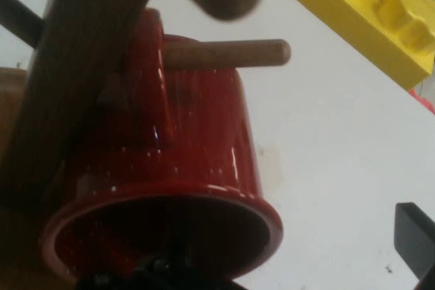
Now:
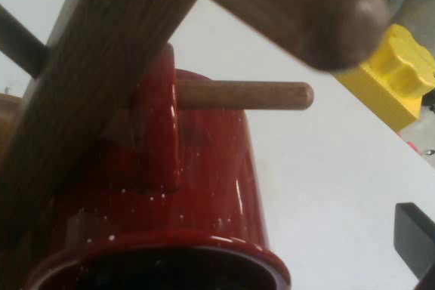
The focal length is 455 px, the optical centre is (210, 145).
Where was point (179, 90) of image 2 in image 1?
[165, 53]
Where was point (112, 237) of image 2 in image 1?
[114, 188]
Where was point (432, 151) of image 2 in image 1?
out of view
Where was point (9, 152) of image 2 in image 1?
[19, 118]
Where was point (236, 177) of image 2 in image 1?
[228, 133]
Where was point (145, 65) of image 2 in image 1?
[128, 30]
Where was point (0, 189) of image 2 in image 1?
[15, 154]
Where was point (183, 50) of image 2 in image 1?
[185, 18]
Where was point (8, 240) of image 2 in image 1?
[28, 201]
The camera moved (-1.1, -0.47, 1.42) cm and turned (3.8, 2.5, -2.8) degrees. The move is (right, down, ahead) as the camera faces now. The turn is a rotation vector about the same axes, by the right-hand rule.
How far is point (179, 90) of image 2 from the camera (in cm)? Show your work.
Match in image 1: (165, 53)
Lens distortion: small
With the camera's turn undone = (165, 53) rotated by (-3.8, -2.5, 2.8) degrees = (149, 81)
Disparity in x = 149 − 179 = -30 px
Pixels from centre = 149 − 210 = -61 px
Depth = (focal length × move right − pixels from centre × move ahead) / disparity = (455 × (-1.1) − (-61) × 1.42) / (-30) = (-500.5 − (-86.62)) / (-30) = -413.88 / (-30) = 13.8 cm
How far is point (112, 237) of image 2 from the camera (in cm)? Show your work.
Match in image 1: (114, 188)
Lens distortion: small
With the camera's turn undone = (114, 188) rotated by (-3.8, -2.5, 2.8) degrees = (89, 214)
Disparity in x = 89 − 112 = -23 px
Pixels from centre = 89 − 210 = -121 px
Depth = (focal length × move right − pixels from centre × move ahead) / disparity = (455 × (-1.1) − (-121) × 1.42) / (-23) = (-500.5 − (-171.82)) / (-23) = -328.68 / (-23) = 14.3 cm
